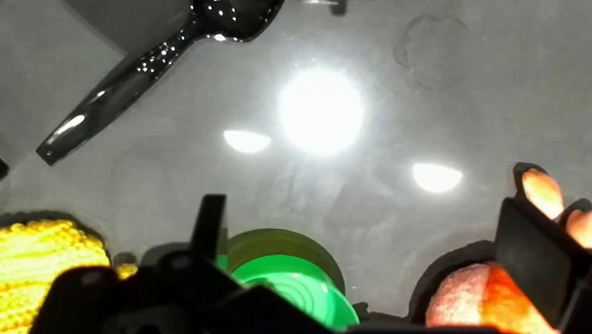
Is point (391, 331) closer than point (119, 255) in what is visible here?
Yes

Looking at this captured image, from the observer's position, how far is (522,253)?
0.150m

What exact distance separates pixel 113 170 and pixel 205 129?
7.6 centimetres

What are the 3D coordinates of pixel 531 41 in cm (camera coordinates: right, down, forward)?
(16.1, -8.6, 35.4)

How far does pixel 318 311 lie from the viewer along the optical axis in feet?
1.179

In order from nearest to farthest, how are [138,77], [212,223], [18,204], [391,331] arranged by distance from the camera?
1. [391,331]
2. [212,223]
3. [138,77]
4. [18,204]

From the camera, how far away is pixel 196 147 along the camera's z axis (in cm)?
36.8

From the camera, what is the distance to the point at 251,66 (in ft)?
1.146

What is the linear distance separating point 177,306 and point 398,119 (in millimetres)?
288

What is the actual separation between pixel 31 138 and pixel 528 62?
0.358 m

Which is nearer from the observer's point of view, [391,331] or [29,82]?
[391,331]

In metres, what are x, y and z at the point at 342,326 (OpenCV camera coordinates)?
(0.033, 0.115, 0.366)

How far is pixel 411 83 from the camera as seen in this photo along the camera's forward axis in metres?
0.360

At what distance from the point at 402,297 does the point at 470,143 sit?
0.456 ft

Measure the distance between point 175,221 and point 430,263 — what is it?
0.675ft

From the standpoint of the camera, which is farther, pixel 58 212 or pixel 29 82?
pixel 58 212

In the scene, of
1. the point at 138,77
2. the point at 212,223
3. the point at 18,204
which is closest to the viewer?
the point at 212,223

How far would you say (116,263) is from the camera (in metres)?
0.397

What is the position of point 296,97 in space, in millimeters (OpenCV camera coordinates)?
(0, -49, 359)

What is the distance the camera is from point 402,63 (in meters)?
0.355

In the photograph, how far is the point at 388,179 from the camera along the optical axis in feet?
1.263

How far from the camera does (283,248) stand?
0.389 meters

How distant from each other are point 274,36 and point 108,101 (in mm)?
122
